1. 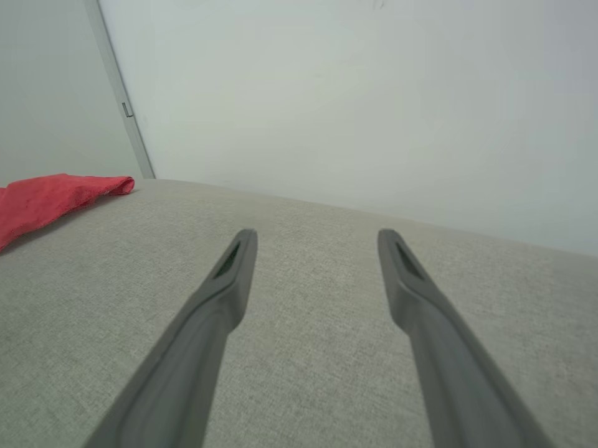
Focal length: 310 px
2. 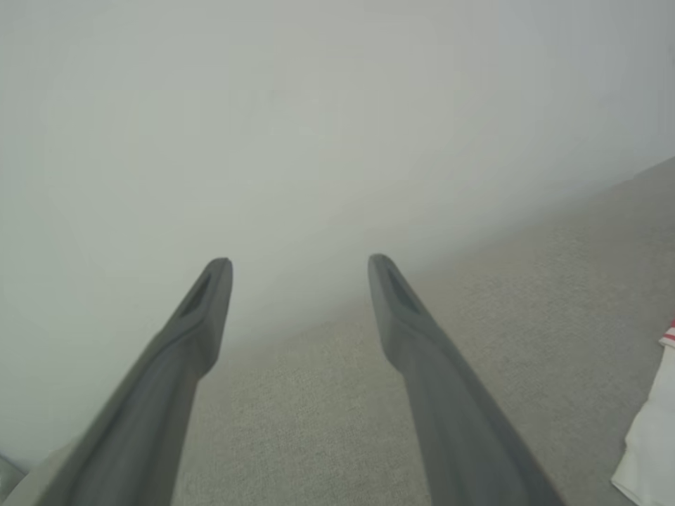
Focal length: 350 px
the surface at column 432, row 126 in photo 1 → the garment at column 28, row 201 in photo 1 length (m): 0.569
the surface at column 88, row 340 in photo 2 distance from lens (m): 0.499
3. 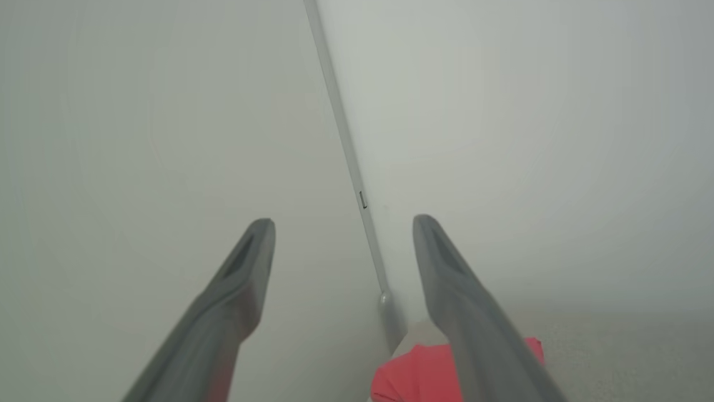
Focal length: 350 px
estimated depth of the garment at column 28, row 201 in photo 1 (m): 0.390
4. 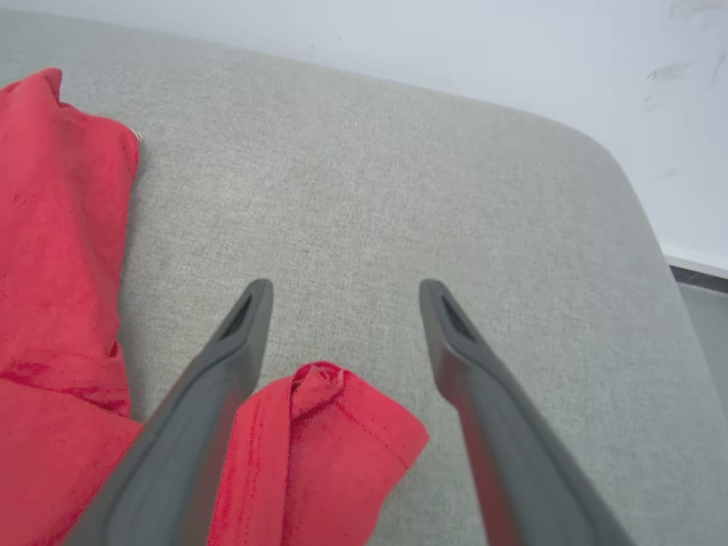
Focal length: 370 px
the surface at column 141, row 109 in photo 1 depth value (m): 0.803
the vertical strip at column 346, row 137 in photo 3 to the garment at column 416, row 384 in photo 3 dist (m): 0.442
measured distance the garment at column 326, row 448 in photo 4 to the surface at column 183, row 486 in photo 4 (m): 0.118
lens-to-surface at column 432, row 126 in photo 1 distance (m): 0.453
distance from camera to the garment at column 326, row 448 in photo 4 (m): 0.166
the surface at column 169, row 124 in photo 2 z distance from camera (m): 0.423
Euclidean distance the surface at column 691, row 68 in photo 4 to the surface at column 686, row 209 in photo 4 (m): 0.261
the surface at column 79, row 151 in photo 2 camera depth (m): 0.402
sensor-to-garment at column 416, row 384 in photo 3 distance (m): 0.311
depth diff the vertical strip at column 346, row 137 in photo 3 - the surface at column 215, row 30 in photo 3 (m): 0.225
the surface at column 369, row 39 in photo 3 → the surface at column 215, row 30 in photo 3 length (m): 0.250
